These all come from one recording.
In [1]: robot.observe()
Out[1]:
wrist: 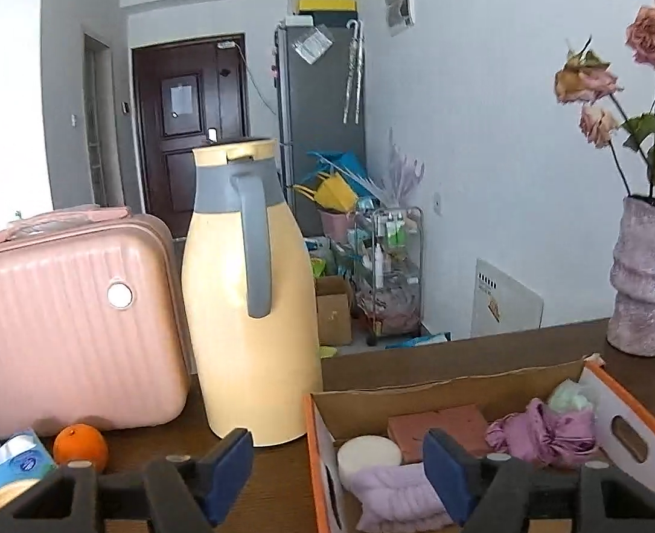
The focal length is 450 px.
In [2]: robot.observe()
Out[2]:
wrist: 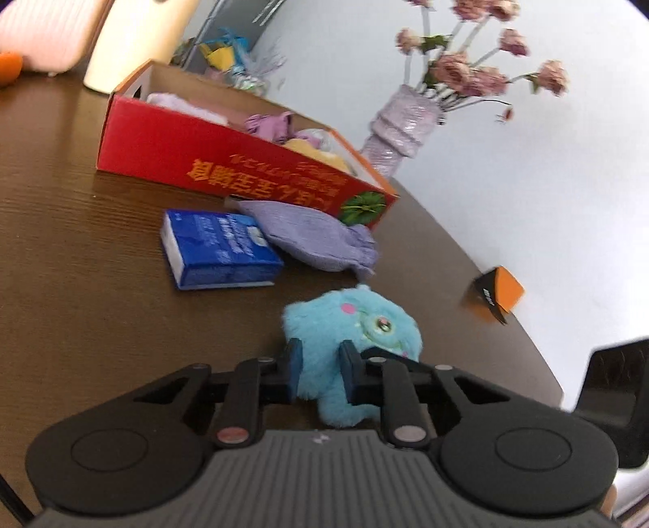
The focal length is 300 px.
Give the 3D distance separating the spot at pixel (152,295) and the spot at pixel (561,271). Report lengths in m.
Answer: It's about 0.729 m.
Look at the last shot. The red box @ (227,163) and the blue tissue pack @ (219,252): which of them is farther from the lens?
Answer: The red box sits farther back.
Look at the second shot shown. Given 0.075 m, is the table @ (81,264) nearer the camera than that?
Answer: nope
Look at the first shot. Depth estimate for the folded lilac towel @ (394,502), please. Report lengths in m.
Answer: I'd say 0.324 m.
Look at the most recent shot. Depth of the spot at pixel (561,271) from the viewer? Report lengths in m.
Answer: Somewhere near 0.520 m.
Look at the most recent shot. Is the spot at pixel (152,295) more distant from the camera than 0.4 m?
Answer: nope
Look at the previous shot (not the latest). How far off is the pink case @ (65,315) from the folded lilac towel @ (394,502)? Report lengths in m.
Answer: Best guess: 0.370 m.
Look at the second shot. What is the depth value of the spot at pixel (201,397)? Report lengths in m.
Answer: Maybe 0.076 m.
